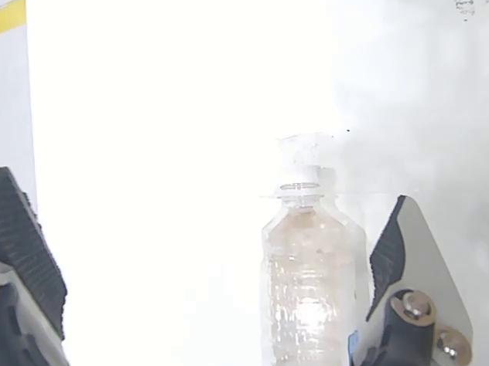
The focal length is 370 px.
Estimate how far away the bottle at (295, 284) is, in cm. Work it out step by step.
Actual size ≈ 6.9 cm
Edge pixels: (263, 285), (354, 284)
Size in the image = √((354 − 263)² + (285 − 284)²) = 91 px
Depth = focal length × actual size ÷ size in the image = 370 × 6.9 ÷ 91 = 28.1 cm
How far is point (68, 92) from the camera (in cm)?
37.6
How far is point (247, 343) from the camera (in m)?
0.303
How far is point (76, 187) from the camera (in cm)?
37.5
